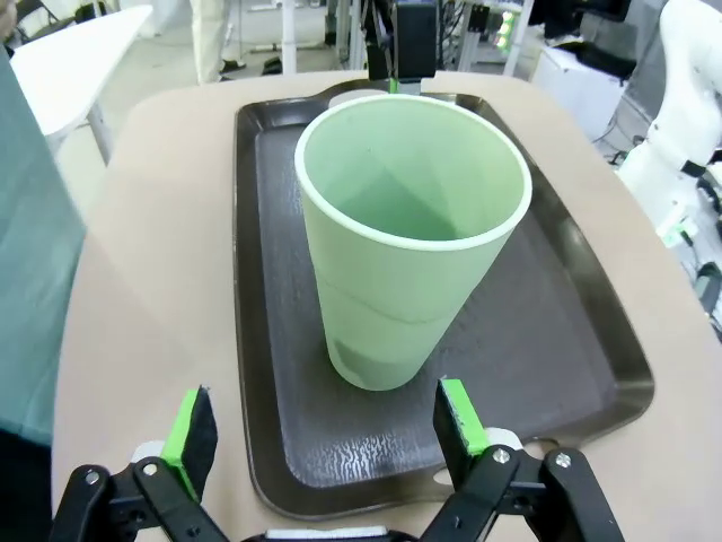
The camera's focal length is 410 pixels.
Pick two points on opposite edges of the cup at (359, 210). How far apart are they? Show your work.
Actual span ≈ 8.0 cm
Edges: (294, 166), (472, 289)
Span in the image = √((472 - 294)² + (289 - 166)²) = 216 px
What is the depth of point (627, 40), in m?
2.35
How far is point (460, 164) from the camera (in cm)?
18.1
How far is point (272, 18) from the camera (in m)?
2.65
